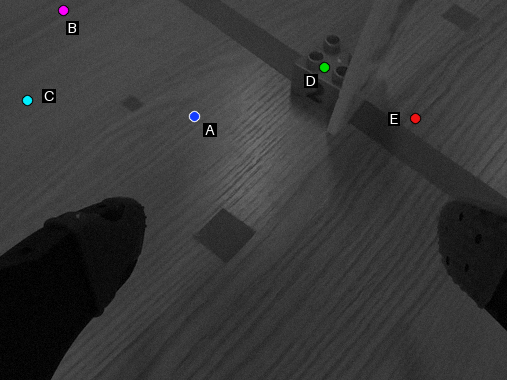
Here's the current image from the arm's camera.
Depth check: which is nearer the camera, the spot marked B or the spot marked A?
the spot marked A
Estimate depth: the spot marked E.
19.7 centimeters
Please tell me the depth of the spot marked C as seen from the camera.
19.5 centimeters
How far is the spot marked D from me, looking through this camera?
18.7 centimeters
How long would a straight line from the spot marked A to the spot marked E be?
11.9 centimeters
